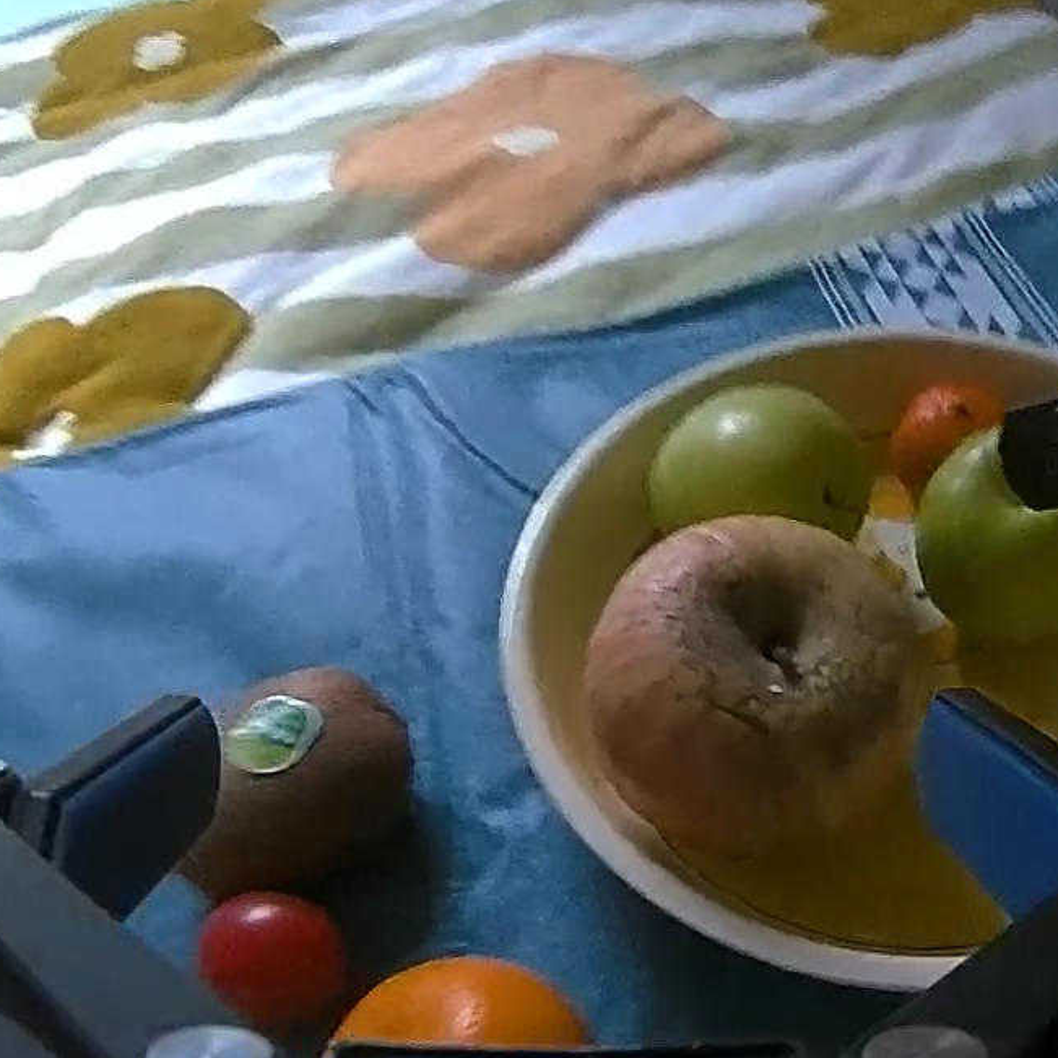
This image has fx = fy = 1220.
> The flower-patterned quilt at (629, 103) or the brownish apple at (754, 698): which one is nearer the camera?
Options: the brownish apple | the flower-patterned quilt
the brownish apple
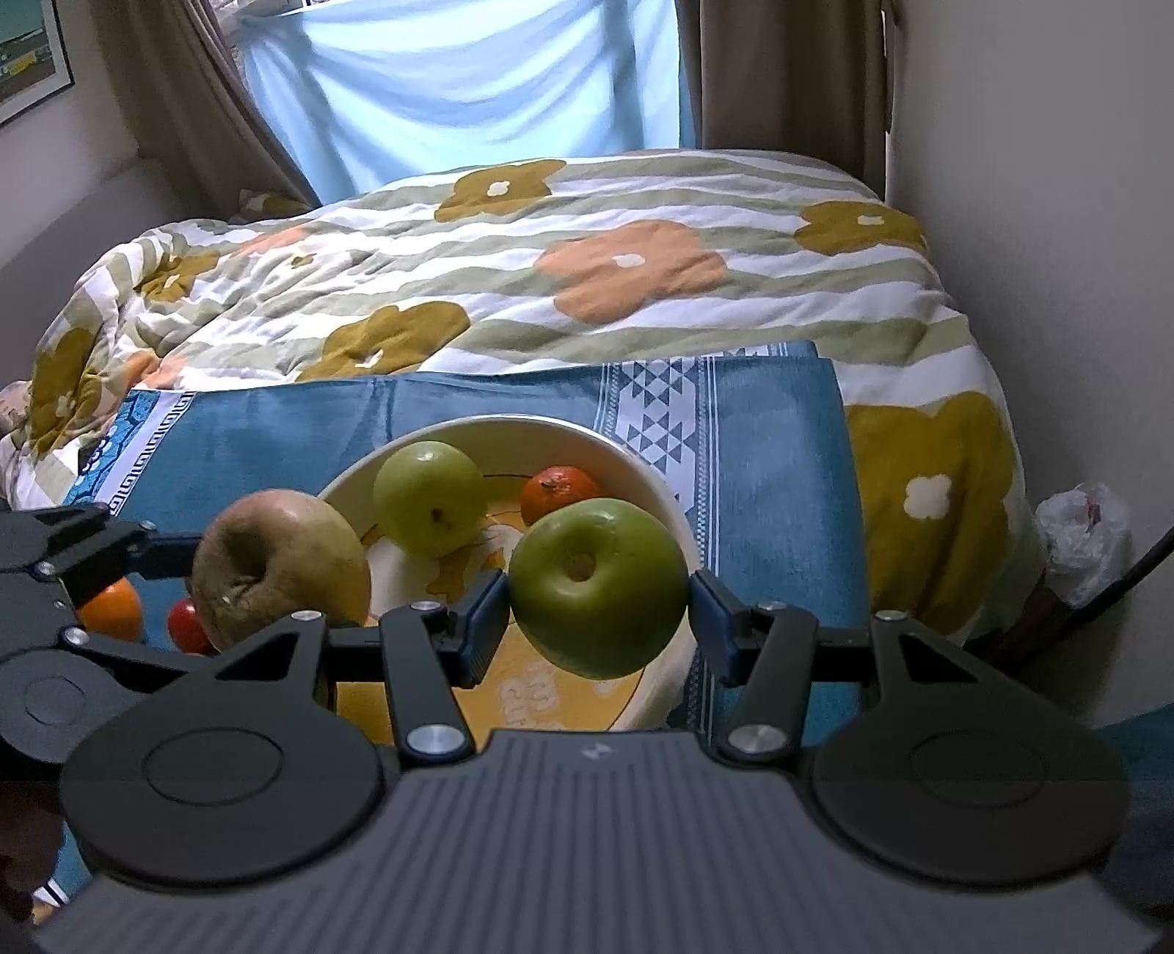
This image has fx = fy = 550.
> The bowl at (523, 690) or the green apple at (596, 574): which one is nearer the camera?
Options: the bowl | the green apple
the green apple
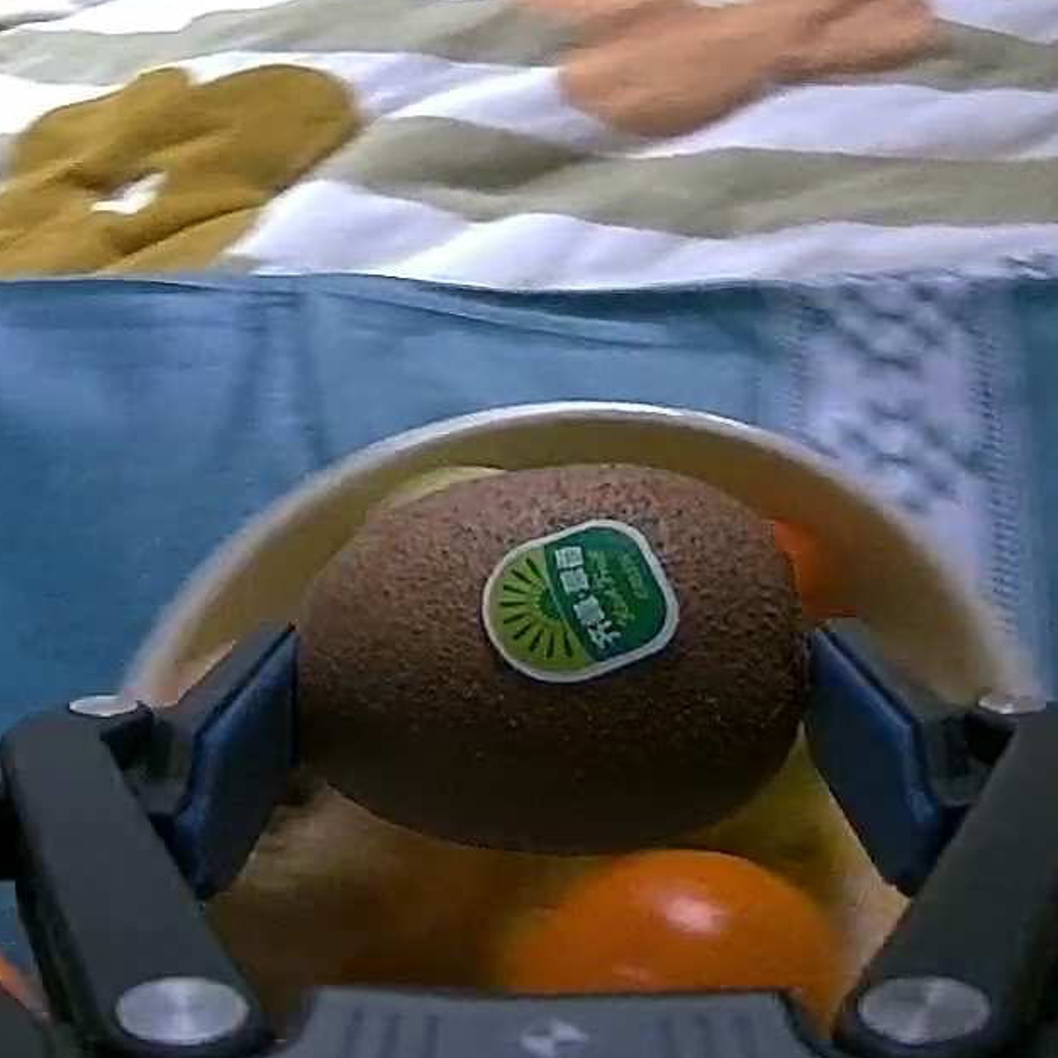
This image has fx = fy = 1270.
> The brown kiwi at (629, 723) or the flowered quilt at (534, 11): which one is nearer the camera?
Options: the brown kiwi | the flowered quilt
the brown kiwi
